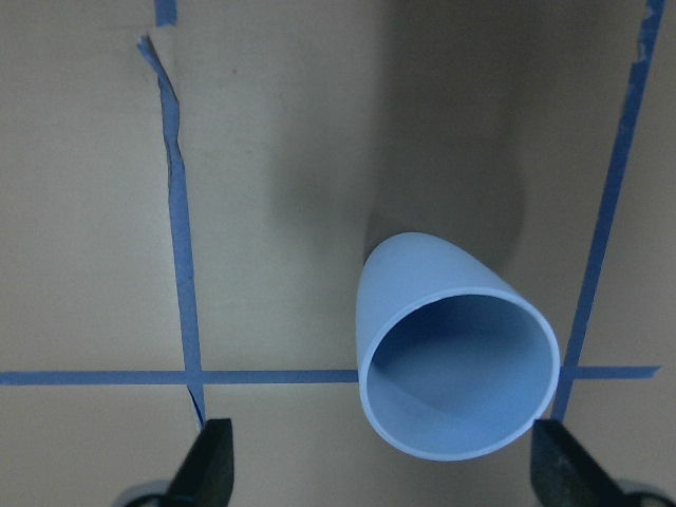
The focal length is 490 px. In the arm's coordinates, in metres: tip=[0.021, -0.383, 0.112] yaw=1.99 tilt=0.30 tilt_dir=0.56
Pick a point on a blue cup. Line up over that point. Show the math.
Blue cup: at (458, 354)
Where the gripper would land: (354, 284)
Offset right in the image ≈ 0.052 m
Offset up in the image ≈ -0.029 m
Image right, in the arm's axes = (cos(yaw), sin(yaw)) = (cos(1.99), sin(1.99)) = (-0.407, 0.913)
Image up, in the arm's axes = (-sin(yaw), cos(yaw)) = (-0.913, -0.407)
Move = offset right * image right + offset up * image up = 0.052 * (-0.407, 0.913) + (-0.029) * (-0.913, -0.407) = (0.005, 0.059) m
Goal = tip + move = (0.021, -0.383) + (0.005, 0.059) = (0.026, -0.324) m
Length of the move = sqrt(0.005^2 + 0.059^2) = 0.059 m
Lined up before moving (within 0.02 m)? 0.059 >= 0.02, so no
